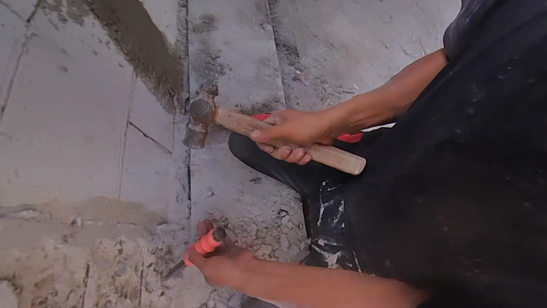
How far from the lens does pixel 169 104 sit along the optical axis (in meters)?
0.672

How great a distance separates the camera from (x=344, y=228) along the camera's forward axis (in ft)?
1.581

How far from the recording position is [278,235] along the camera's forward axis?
61.2cm

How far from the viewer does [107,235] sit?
1.238 feet

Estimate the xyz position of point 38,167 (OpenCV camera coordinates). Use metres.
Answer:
(-0.289, 0.017, 0.290)

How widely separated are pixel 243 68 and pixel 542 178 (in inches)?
30.23

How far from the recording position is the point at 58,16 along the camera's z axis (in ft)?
1.145

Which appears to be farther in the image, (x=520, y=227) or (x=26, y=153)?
(x=26, y=153)

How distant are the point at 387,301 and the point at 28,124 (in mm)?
497

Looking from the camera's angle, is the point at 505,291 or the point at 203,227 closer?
the point at 505,291

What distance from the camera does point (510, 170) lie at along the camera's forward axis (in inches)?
6.58

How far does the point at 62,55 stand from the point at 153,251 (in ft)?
1.260

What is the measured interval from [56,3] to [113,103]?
0.161m

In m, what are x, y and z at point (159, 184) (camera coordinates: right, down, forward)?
(-0.278, 0.074, 0.571)

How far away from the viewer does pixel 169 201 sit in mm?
598

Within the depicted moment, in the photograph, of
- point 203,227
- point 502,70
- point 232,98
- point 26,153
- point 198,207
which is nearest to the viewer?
point 502,70

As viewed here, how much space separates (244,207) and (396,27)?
0.946 metres

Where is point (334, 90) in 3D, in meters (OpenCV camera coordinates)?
(0.235, -0.243, 0.905)

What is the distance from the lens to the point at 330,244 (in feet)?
1.669

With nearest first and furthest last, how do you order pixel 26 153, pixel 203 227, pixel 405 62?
pixel 26 153
pixel 203 227
pixel 405 62

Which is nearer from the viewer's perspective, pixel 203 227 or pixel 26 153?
pixel 26 153

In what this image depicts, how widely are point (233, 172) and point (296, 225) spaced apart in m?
0.229

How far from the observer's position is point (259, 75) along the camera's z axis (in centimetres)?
78.8
